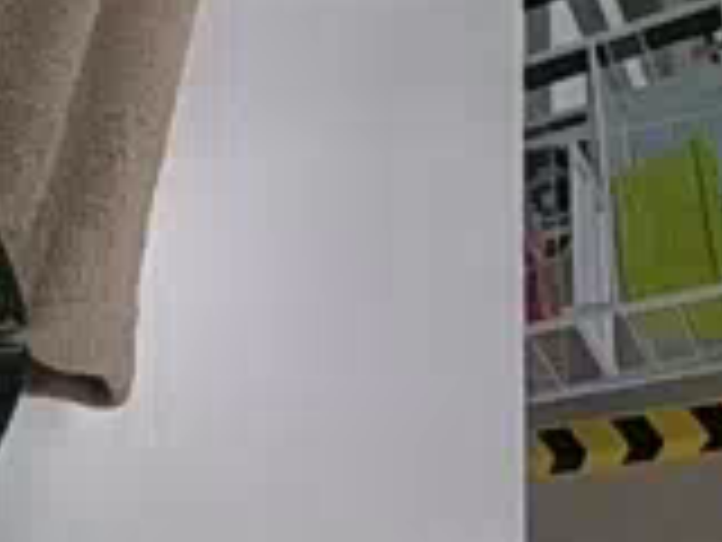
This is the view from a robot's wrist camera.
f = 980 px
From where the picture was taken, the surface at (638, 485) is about 253.3 cm away.
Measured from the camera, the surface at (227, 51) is 41.5 cm away.
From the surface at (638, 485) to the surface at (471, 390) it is 212.4 cm.
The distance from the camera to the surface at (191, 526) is 32.1 cm.
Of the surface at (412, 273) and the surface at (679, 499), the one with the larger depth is the surface at (679, 499).
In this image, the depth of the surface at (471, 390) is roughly 57.4 cm.
